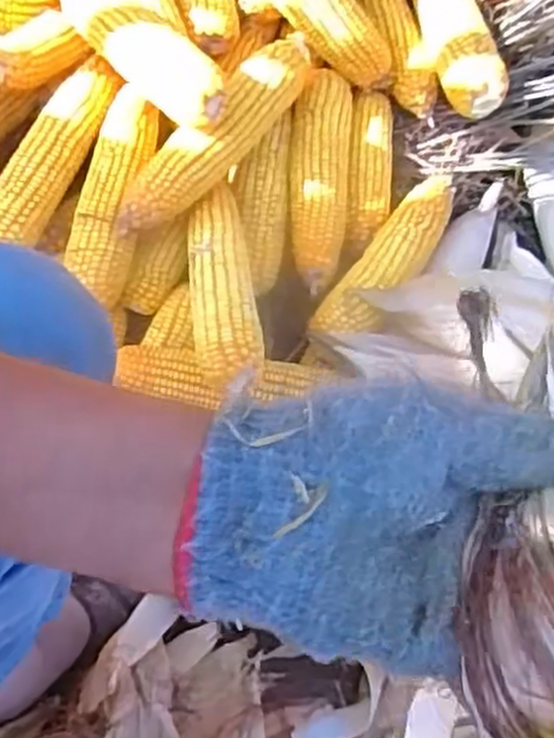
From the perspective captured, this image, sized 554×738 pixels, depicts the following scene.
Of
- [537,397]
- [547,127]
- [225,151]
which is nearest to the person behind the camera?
[537,397]

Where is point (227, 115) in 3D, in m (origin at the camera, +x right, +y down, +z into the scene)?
(-0.045, -0.223, 0.687)

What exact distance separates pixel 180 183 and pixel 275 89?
132 mm

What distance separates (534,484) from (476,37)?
24.41 inches

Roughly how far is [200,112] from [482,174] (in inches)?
12.36

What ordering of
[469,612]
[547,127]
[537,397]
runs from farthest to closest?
[547,127] > [537,397] > [469,612]

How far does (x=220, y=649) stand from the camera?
671 mm

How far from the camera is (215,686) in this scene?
641 millimetres

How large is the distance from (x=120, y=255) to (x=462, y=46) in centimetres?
38.1

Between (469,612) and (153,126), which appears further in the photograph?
(153,126)

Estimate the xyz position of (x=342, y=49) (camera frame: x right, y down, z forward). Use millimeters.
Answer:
(61, -307, 760)

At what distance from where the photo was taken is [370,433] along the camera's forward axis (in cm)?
25.0

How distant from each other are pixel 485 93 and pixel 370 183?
130 mm

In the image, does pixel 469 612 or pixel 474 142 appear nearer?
pixel 469 612

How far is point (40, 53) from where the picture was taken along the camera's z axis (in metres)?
0.75

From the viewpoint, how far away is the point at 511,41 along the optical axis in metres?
0.81

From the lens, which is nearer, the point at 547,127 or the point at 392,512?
the point at 392,512

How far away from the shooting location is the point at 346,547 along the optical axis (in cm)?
25.1

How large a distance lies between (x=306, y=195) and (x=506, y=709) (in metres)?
0.58

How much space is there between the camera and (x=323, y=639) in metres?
0.25

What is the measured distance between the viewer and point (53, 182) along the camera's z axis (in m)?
0.70

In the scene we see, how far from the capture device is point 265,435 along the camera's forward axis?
25.8 centimetres

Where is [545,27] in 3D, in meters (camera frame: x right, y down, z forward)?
(0.257, -0.332, 0.786)
